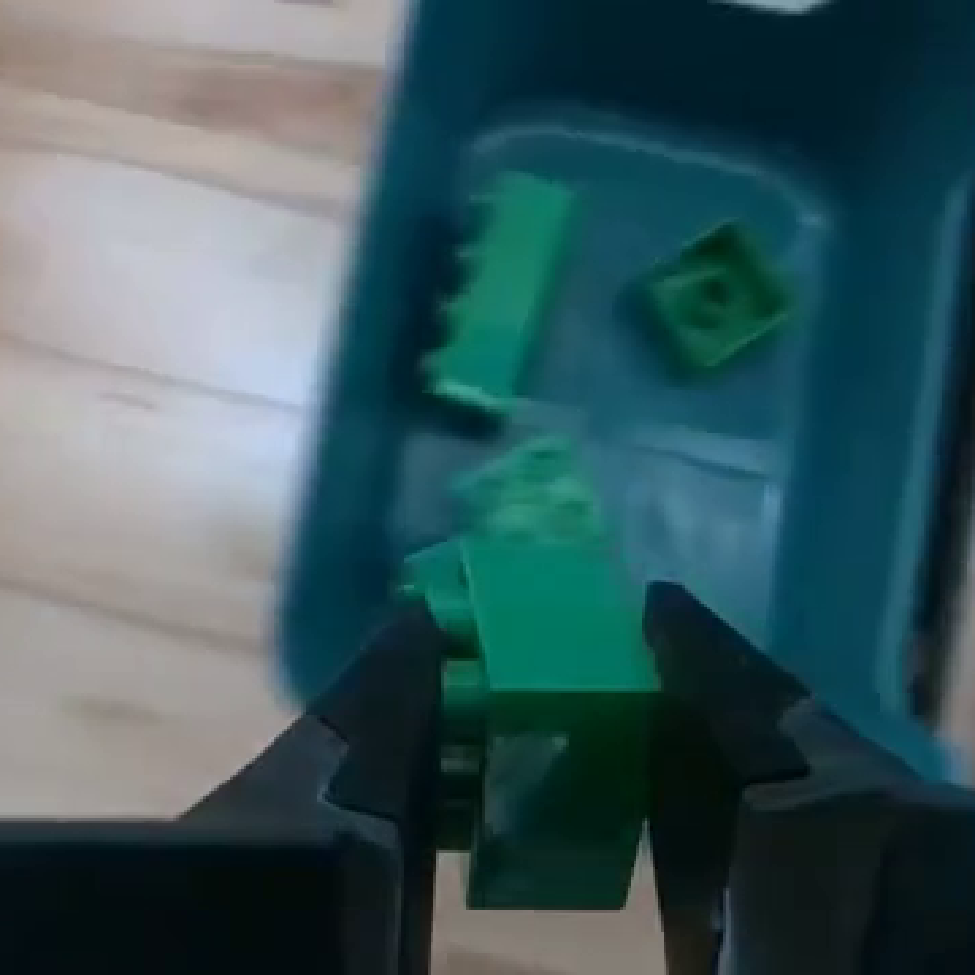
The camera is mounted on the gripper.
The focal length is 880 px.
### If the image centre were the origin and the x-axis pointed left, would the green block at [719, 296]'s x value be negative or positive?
negative

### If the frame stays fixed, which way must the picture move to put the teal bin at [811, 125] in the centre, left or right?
left

